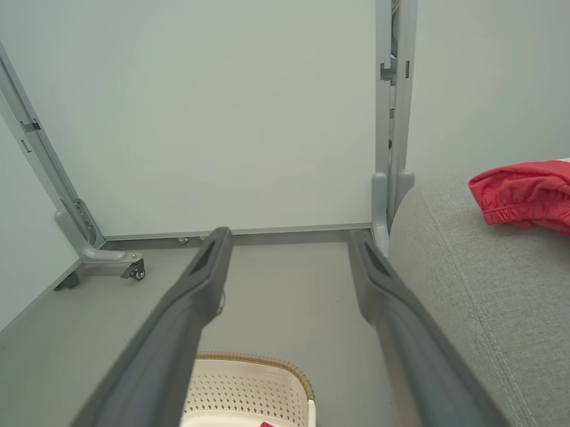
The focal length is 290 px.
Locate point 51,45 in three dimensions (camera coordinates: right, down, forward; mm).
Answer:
(-599, -432, 705)

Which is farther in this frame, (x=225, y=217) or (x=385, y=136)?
(x=225, y=217)

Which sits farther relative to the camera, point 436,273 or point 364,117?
point 364,117

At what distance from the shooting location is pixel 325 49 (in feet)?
2.142

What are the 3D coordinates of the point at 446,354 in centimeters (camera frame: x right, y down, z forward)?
(3.5, 3.1, 6.3)

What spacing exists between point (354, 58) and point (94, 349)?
94.0cm

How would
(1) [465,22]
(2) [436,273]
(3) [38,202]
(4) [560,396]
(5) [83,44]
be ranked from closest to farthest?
1. (4) [560,396]
2. (2) [436,273]
3. (1) [465,22]
4. (5) [83,44]
5. (3) [38,202]

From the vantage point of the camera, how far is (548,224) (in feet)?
0.959

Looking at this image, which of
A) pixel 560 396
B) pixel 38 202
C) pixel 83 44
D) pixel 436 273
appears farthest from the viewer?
pixel 38 202

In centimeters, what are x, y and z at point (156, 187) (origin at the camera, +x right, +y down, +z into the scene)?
(-40.0, -8.0, 89.1)

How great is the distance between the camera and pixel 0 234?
686 mm

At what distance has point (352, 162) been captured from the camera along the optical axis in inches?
30.70

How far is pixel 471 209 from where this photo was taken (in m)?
0.386

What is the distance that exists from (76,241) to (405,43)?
104.9cm

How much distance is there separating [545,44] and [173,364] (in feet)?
2.848

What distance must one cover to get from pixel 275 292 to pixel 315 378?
254 millimetres

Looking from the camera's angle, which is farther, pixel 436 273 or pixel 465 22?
pixel 465 22

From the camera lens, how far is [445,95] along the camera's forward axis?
0.668 metres

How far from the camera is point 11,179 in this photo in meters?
0.711

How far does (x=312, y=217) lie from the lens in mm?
879

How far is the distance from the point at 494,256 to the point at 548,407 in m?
0.151

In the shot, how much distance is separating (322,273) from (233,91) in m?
0.537

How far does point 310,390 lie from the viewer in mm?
399
